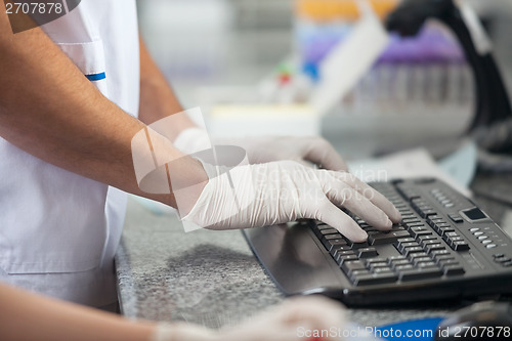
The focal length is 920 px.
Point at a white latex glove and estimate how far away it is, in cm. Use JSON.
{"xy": [289, 200], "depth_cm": 89.3}
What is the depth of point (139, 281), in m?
0.84
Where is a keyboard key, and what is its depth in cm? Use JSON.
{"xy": [420, 273], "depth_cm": 77.8}
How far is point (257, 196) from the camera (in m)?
0.89
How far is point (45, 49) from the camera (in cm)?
81.8
